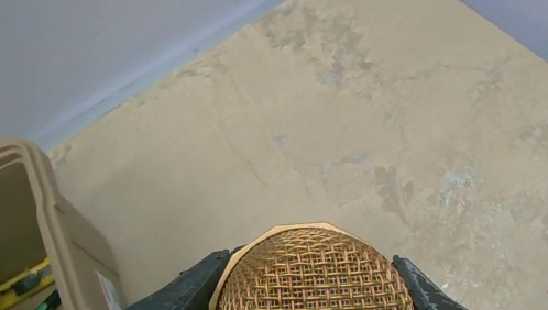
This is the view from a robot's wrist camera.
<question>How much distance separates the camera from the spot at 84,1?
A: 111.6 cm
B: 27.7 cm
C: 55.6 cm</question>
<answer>C</answer>
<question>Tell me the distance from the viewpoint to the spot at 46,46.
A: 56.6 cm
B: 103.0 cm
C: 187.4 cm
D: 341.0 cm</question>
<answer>A</answer>
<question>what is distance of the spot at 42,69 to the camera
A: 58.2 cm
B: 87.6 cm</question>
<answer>A</answer>
